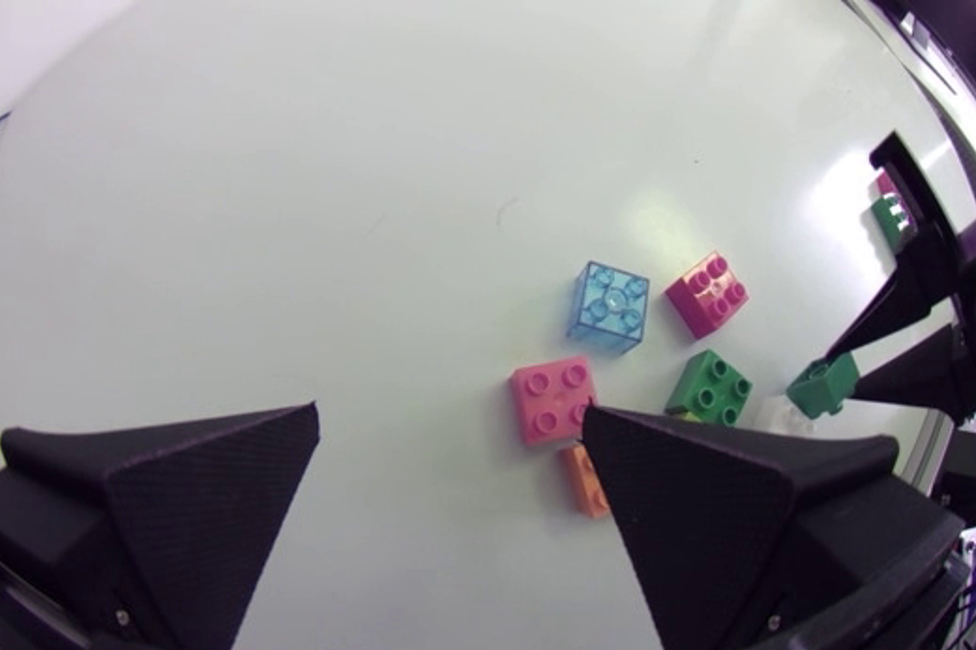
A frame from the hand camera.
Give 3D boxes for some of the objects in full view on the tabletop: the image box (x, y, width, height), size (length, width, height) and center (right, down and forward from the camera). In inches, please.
- translucent blue toy block: [568, 262, 80, 90]; [1.3, 1.3, 0.9]; [2.1, -0.3, 7.5] in
- pink toy block: [665, 251, 82, 88]; [1.4, 1.2, 0.9]; [4.4, -0.5, 7.7] in

